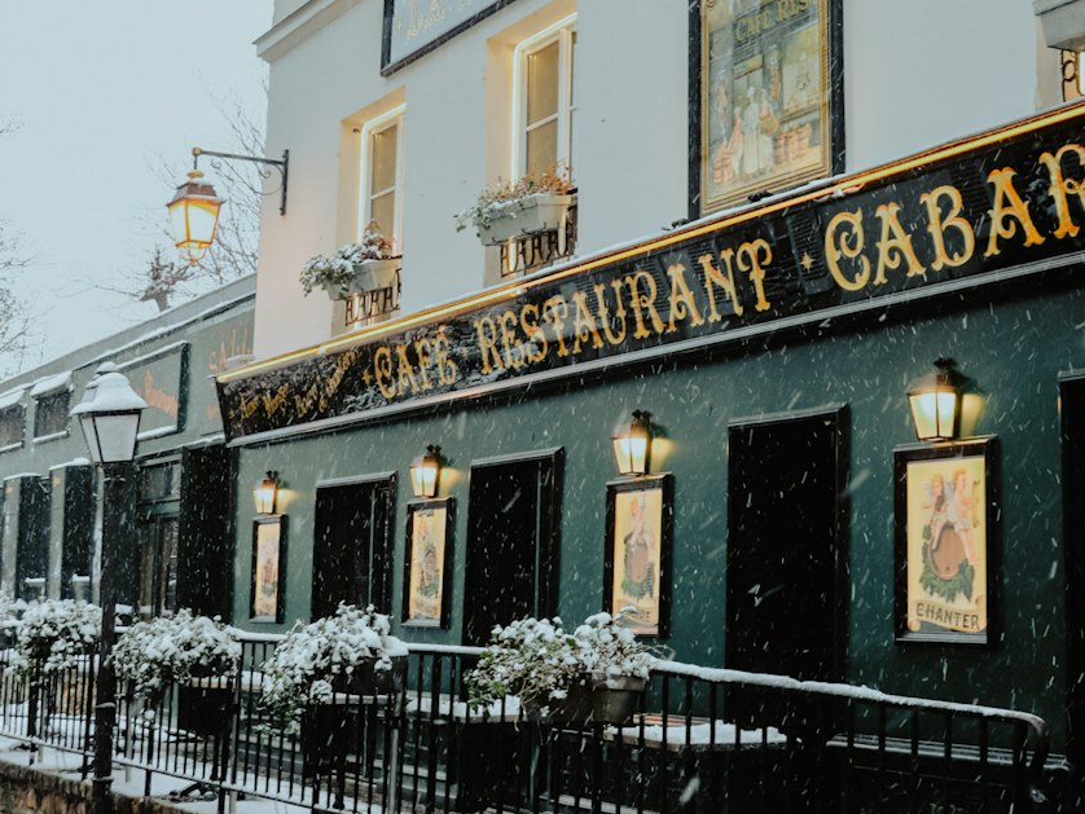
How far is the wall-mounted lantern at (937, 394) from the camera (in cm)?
826.6
